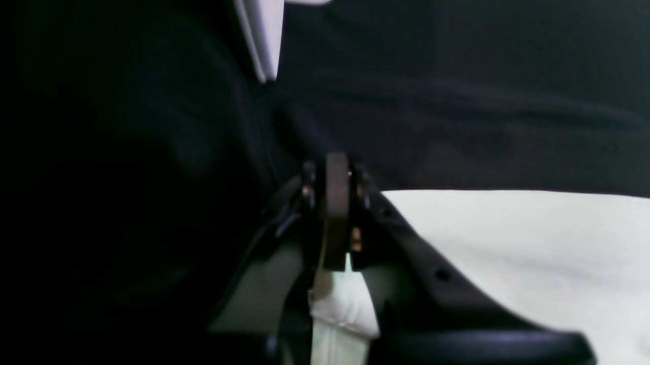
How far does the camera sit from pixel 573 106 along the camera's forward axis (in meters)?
0.279

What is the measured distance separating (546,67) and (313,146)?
0.862ft

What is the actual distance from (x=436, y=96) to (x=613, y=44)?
208mm

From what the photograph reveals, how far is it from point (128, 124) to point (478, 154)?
0.332m

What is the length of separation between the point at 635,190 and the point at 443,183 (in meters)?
0.187

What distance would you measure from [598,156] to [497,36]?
16.0 centimetres

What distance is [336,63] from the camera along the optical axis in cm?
28.6

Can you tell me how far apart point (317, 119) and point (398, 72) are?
101mm

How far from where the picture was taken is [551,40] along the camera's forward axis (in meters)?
0.295

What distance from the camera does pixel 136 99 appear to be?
253mm

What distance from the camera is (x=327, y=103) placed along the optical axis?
0.277m

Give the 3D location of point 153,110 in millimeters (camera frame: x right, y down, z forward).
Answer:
(-163, -69, 253)

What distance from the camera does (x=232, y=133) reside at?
0.258 meters

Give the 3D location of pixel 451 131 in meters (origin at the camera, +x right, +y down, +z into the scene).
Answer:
(0.123, -0.055, 0.278)

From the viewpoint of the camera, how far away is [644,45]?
0.960ft

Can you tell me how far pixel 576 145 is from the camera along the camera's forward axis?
10.65 inches

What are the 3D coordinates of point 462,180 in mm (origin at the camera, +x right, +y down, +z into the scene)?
(127, -4, 265)

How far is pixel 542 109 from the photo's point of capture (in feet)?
0.916
